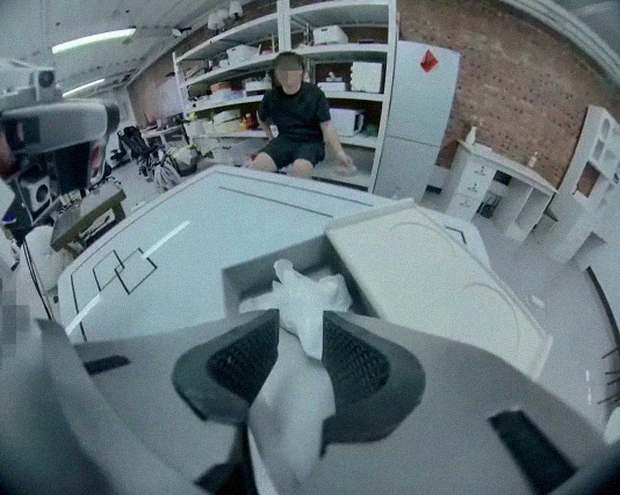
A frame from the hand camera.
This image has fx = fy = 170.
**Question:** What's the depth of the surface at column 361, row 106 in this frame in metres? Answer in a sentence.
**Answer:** The distance from the camera to the surface at column 361, row 106 is 1.6 m.

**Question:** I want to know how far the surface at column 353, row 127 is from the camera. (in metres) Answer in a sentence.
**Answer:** The camera is separated from the surface at column 353, row 127 by 1.4 m.

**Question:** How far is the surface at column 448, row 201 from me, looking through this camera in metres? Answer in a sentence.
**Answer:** The camera is separated from the surface at column 448, row 201 by 1.6 m.

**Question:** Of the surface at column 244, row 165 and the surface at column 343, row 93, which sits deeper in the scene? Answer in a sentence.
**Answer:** Looking at the surface at column 244, row 165 and the surface at column 343, row 93, the one further back is the surface at column 244, row 165.

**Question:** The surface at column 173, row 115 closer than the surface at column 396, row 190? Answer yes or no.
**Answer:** no

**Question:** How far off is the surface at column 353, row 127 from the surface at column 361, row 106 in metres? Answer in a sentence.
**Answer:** The distance of the surface at column 361, row 106 from the surface at column 353, row 127 is about 0.5 m.

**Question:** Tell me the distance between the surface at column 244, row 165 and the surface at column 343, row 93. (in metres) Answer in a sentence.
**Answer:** In the real scene, the surface at column 244, row 165 and the surface at column 343, row 93 are separated by 1.7 m, point to point.

